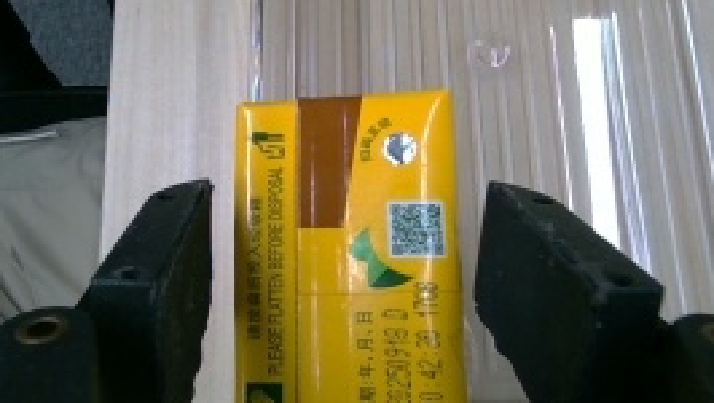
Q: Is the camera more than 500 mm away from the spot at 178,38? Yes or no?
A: No
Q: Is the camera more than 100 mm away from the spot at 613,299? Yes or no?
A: No
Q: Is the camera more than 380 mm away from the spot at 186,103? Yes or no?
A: No
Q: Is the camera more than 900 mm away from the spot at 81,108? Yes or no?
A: No
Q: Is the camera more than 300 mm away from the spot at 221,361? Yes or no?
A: No
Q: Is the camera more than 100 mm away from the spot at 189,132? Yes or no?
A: Yes
